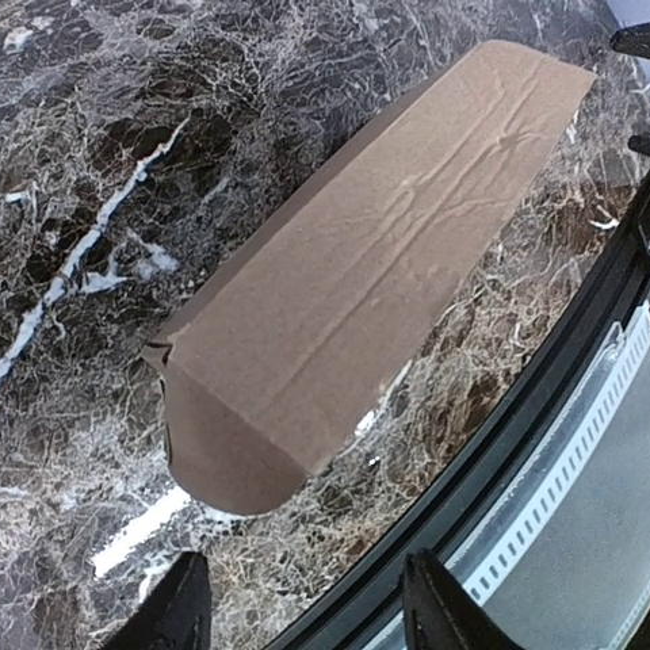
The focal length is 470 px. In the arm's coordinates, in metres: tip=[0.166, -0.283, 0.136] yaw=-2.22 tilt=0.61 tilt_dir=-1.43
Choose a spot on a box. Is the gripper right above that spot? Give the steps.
Box: pixel (283, 351)
Where the gripper would land: (191, 447)
Offset right in the image ≈ 0.001 m
Offset up in the image ≈ 0.048 m
Image right, in the arm's axes = (cos(yaw), sin(yaw)) = (cos(-2.22), sin(-2.22)) = (-0.605, -0.797)
Image up, in the arm's axes = (-sin(yaw), cos(yaw)) = (0.797, -0.605)
Move = offset right × image right + offset up × image up = 0.001 × (-0.605, -0.797) + 0.048 × (0.797, -0.605) = (0.038, -0.030) m
New position = tip + move = (0.166, -0.283) + (0.038, -0.030) = (0.204, -0.313) m
Distance to move = √(0.038² + (-0.030)²) = 0.048 m
Lined up (within 0.02 m)? 0.048 ≥ 0.02, so no
